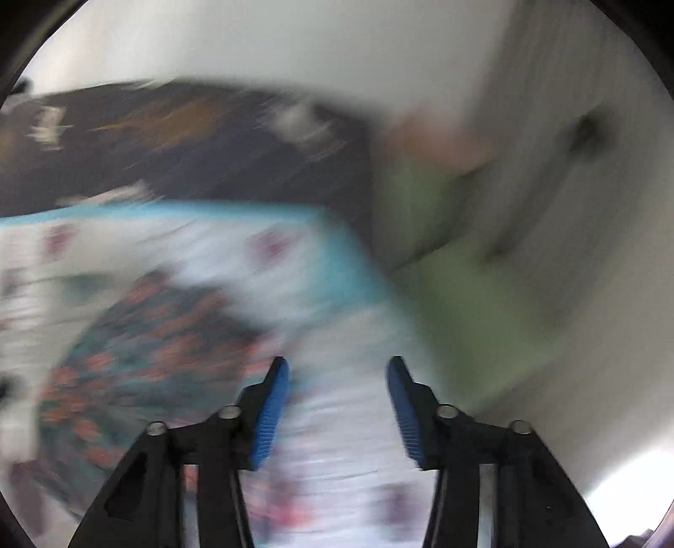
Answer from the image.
What's the camera depth reading for point <268, 91>?
(A) 63.0 cm (B) 89.3 cm
A
Which one's further back, point <505, 336> or point <334, 338>?
(A) point <505, 336> (B) point <334, 338>
A
distance from camera to point <164, 149>?
(A) 23.3 cm (B) 47.8 cm (C) 98.1 cm (D) 201.3 cm
B
Depth of point <347, 352> from the viewer?
(A) 69.3 cm (B) 48.9 cm (C) 98.4 cm (D) 34.4 cm
B
How far into the scene is point <200, 234>, counting from the camera?
(A) 16.5 cm (B) 28.1 cm (C) 47.9 cm (D) 9.7 cm
C
How far into the scene is point <407, 342>, counting from the camera?
(A) 121.8 cm (B) 59.2 cm (C) 28.8 cm (D) 250.6 cm
B
